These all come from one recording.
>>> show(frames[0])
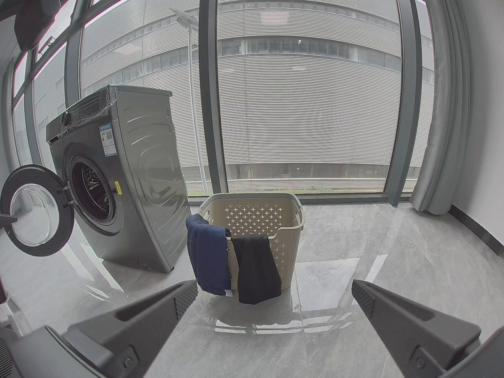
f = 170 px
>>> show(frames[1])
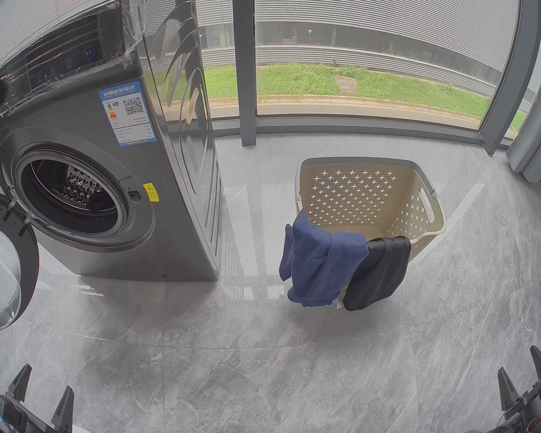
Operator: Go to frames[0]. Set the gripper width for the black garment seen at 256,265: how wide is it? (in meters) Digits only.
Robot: 0.129
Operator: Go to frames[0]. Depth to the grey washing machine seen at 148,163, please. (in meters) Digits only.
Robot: 0.586
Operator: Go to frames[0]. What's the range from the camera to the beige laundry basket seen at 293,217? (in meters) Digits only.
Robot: 0.707
